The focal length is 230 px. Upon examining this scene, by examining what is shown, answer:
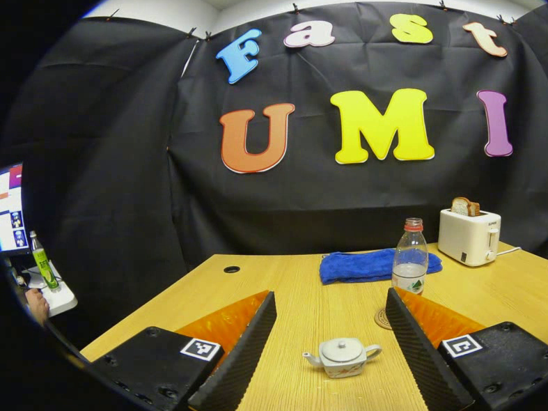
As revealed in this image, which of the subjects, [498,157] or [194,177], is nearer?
[498,157]

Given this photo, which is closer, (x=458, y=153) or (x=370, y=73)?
(x=458, y=153)

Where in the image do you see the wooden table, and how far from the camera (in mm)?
(501, 296), 231 mm

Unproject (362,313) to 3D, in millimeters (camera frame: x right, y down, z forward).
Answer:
(157, 241, 361)

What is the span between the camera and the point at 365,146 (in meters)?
0.641

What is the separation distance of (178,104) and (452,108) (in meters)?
1.082

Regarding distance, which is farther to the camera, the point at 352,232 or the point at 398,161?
the point at 352,232

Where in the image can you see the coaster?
[382,318]

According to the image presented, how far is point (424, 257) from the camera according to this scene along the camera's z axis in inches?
10.22

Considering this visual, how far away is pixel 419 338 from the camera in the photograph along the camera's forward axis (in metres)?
0.065

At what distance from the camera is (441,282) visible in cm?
37.7

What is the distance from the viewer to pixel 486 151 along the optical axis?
1.498 ft

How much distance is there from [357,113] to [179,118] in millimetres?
718

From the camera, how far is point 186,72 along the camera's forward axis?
0.826 m

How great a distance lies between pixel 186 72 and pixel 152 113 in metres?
0.292

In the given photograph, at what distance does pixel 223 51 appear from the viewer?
0.785m

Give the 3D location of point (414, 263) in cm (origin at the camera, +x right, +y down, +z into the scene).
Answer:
(19.6, 9.8, 26.2)

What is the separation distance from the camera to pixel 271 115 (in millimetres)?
754

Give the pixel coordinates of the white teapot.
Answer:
(342,356)

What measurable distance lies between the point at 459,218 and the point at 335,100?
582mm
